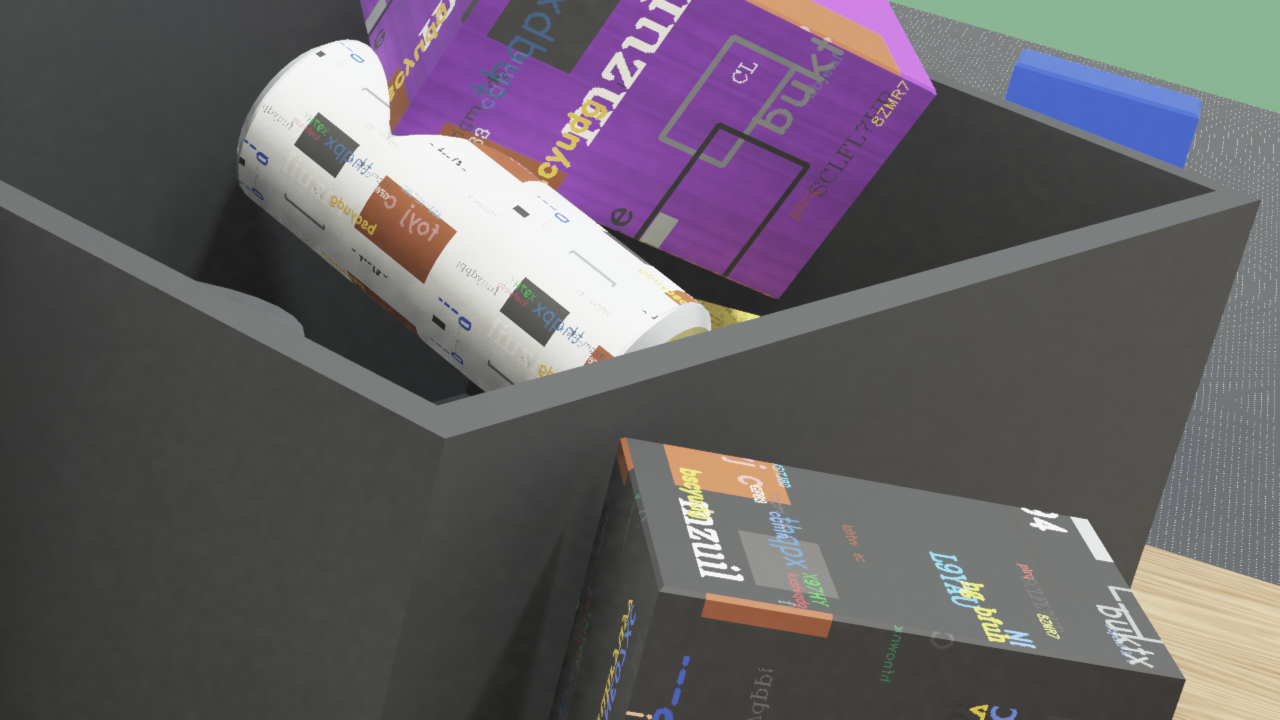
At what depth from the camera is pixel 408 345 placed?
0.892 meters

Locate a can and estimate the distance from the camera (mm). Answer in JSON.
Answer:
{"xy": [448, 230], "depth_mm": 678}

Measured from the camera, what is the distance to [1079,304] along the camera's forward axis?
2.229 feet

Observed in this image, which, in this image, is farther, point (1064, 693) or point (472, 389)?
point (472, 389)

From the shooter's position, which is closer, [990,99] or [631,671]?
[631,671]

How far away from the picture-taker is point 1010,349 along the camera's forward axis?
653 millimetres

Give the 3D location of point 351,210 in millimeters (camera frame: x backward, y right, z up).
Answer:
(-690, -76, 39)

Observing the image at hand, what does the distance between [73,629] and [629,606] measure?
12.5 cm

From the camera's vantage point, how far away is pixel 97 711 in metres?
0.519

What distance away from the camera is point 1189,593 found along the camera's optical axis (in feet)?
3.045

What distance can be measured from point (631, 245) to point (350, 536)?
0.417 metres

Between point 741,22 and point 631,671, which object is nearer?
point 631,671

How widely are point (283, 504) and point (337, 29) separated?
0.339 meters

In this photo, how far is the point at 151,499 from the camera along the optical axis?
501mm

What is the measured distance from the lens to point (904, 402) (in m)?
0.613

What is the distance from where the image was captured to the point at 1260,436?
321.6 centimetres

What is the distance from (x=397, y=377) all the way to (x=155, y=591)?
39.2 cm

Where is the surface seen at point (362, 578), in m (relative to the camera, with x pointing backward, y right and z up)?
(-0.474, -0.050, -0.039)
